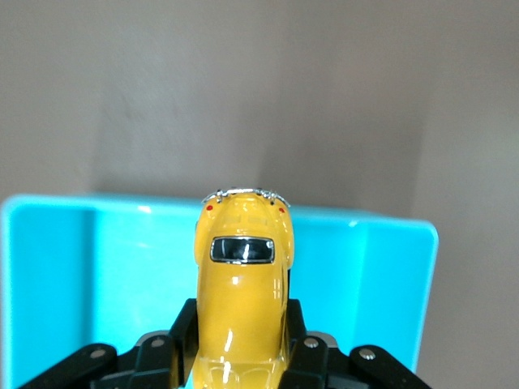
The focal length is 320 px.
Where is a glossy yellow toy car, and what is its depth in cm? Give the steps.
Location: (244, 238)
Opposite edges: (198, 288), (287, 289)
Size in pixels = √((287 − 198)² + (289 − 288)²) = 89 px
Actual size ≈ 4.1 cm
Depth = focal length × actual size ÷ size in pixels = 320 × 4.1 ÷ 89 = 14.7 cm
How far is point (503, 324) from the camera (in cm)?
39.6
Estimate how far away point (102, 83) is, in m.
0.295
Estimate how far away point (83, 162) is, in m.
0.302
